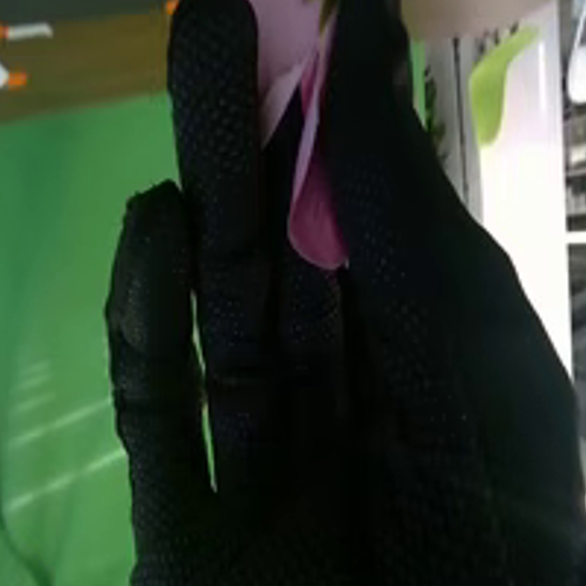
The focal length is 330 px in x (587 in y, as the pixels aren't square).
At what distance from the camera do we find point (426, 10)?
0.356 metres

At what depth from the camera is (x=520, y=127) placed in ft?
8.785

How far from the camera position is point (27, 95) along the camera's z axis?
0.268 metres

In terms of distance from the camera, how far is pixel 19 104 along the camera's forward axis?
277 millimetres

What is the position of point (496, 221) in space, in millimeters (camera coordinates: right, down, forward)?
(1749, -347, 2825)

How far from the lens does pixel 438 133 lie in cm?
276.1

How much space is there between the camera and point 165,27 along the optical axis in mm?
257

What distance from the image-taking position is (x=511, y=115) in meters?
2.684

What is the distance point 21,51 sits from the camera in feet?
0.729

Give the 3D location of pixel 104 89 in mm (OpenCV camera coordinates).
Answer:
(-175, -106, 304)

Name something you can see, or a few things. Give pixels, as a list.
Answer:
- pink flower (314, 221)
